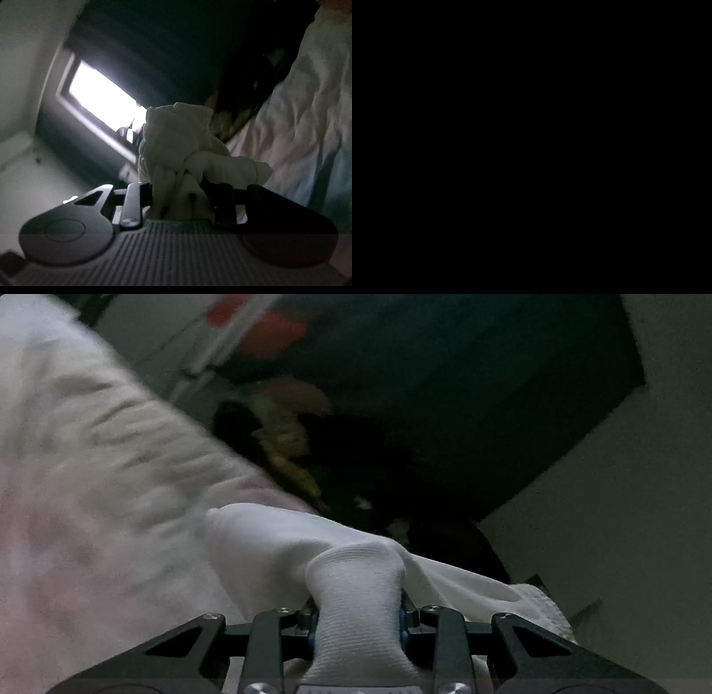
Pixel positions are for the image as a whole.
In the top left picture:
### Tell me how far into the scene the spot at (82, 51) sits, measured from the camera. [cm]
140.3 cm

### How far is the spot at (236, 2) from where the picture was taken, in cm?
106.4 cm

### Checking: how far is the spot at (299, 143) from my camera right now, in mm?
296 mm

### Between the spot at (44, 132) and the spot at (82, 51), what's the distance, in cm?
136.3 cm

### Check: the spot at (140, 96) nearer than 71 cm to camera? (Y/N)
N

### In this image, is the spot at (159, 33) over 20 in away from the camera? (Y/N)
Y

